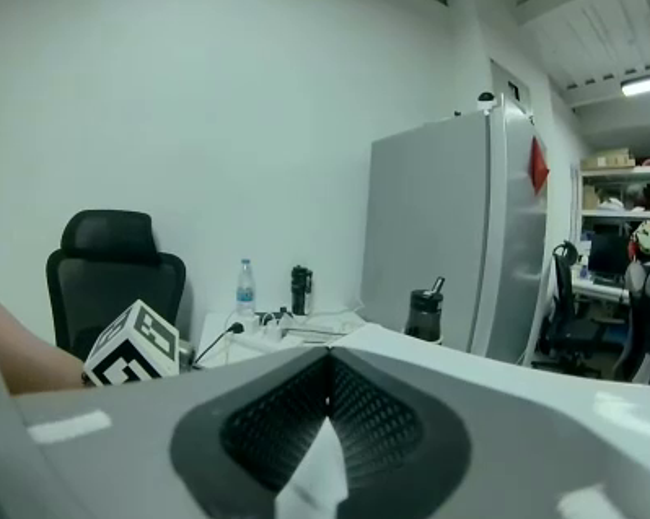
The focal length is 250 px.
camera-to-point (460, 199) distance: 24 inches
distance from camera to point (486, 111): 20 inches
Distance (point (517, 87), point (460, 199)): 50 inches
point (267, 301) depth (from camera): 40 inches
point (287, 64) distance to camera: 34 inches
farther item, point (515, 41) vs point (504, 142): point (515, 41)
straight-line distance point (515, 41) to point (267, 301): 89 inches
